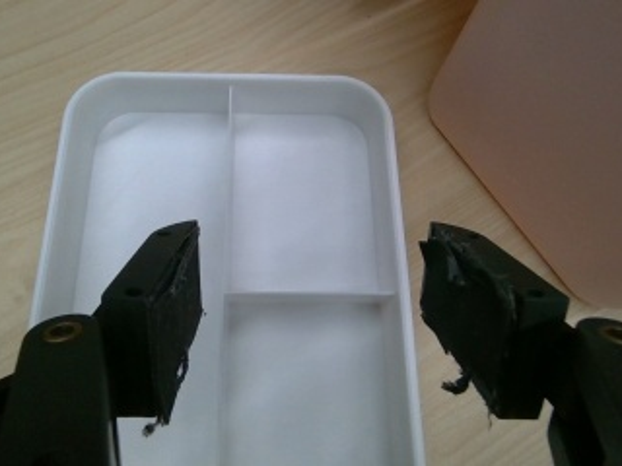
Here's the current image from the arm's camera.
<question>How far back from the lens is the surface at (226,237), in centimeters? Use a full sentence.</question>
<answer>The depth of the surface at (226,237) is 20.0 centimeters.</answer>
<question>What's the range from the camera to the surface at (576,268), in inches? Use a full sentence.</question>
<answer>The surface at (576,268) lies at roughly 7.9 inches from the camera.</answer>
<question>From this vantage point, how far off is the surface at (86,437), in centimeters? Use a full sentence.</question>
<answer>The range from the camera to the surface at (86,437) is 4.8 centimeters.</answer>
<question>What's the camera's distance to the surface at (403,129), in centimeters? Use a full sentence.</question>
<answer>Measured from the camera, the surface at (403,129) is 23.9 centimeters away.</answer>
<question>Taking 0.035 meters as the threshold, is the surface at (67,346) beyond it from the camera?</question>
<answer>yes</answer>
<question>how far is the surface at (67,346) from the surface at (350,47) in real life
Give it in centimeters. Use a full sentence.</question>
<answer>The surface at (350,47) and the surface at (67,346) sit about 23.8 centimeters from each other.</answer>
